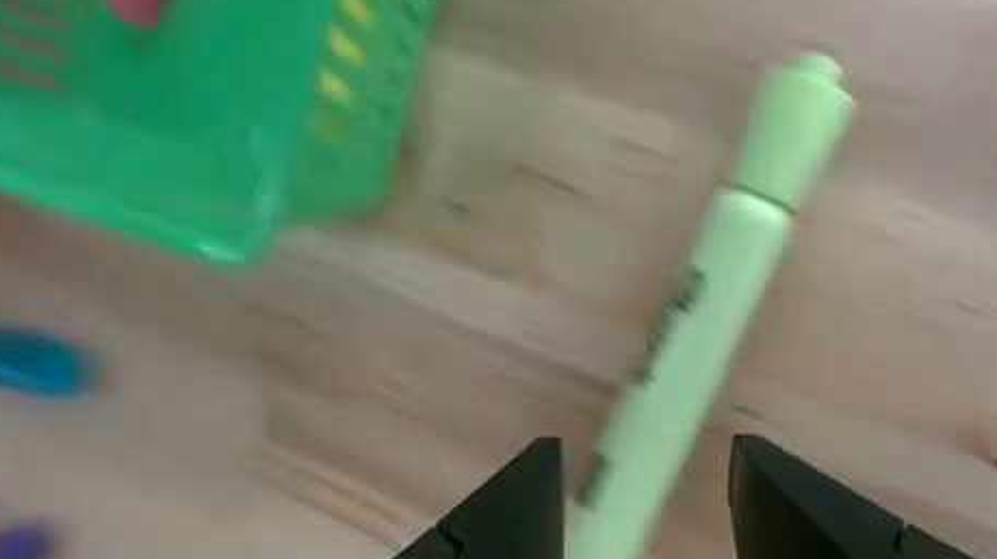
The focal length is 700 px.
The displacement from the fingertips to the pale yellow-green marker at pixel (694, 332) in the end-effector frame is 1 centimetre right, 1 centimetre up and 4 centimetres forward.
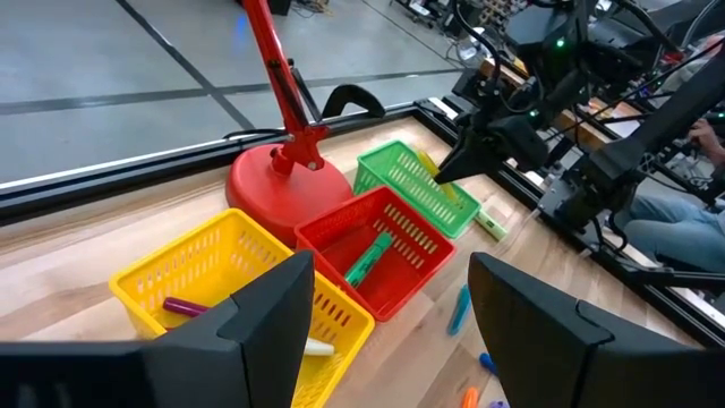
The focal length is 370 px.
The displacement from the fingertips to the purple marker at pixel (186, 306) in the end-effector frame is 15 centimetres left, 11 centimetres down and 14 centimetres forward.
